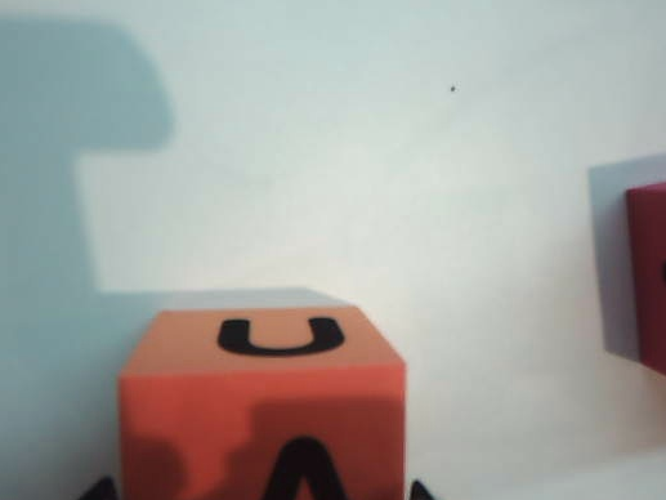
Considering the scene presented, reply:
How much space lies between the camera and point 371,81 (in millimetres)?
152

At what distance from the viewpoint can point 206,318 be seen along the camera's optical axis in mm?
144

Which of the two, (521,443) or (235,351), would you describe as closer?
(235,351)

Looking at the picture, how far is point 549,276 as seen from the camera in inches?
6.51

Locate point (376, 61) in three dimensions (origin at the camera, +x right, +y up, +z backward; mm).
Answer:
(11, 48, -152)

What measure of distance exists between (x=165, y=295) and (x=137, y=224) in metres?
0.020

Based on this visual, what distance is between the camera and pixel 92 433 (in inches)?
5.99

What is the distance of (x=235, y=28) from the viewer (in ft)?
0.478

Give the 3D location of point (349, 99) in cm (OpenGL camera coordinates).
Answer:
(0.4, 3.9, -15.2)

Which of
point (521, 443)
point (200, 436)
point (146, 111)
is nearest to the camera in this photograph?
point (200, 436)

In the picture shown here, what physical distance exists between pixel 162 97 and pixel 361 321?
0.243ft

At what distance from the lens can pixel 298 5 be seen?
5.80 inches

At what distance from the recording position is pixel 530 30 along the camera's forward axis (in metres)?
0.157

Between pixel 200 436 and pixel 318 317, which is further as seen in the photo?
pixel 318 317

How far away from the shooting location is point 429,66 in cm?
15.4

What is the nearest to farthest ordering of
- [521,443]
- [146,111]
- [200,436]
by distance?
[200,436]
[146,111]
[521,443]

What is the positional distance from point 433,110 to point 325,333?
66 mm

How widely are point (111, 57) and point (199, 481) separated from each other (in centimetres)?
10.1

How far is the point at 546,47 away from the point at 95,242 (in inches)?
5.01

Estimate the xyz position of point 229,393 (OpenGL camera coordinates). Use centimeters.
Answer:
(-1.9, -2.7, -10.8)

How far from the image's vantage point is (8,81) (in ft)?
0.458

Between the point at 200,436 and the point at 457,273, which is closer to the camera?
the point at 200,436

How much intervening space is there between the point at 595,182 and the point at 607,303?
0.113 ft
